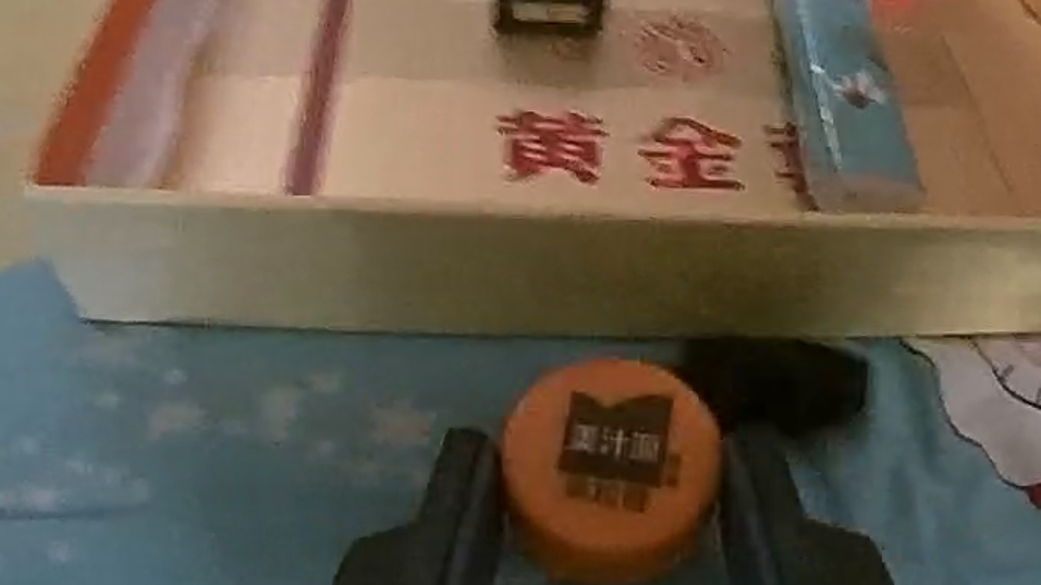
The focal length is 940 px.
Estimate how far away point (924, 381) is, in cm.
15.7
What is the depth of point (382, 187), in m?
0.170
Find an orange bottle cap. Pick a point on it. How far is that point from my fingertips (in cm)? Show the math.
Where the fingertips would meet: pixel (613, 456), depth: about 13.1 cm
Orange bottle cap: pixel (612, 451), depth: about 11.9 cm
Forward = object depth - fingertip depth = 11.9 - 13.1 = -1.2 cm
Right of the fingertips: about 0.0 cm
Down from the fingertips: about -0.4 cm
Straight-line distance = sqrt(forward^2 + right^2 + down^2) = sqrt((-1.2)^2 + 0.0^2 + (-0.4)^2) = 1.3 cm
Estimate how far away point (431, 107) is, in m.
0.185
